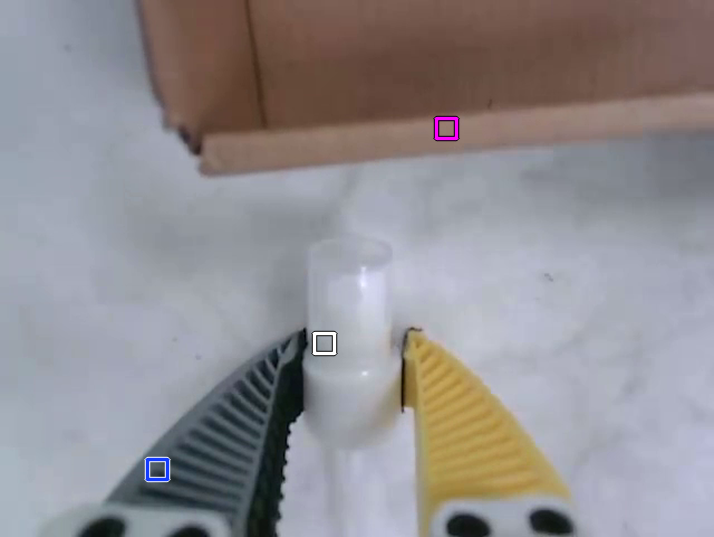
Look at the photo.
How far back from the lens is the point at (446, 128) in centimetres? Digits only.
6.4
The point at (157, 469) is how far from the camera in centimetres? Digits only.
8.4
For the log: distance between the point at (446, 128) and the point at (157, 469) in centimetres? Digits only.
7.0
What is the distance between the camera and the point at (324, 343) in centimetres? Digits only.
11.3
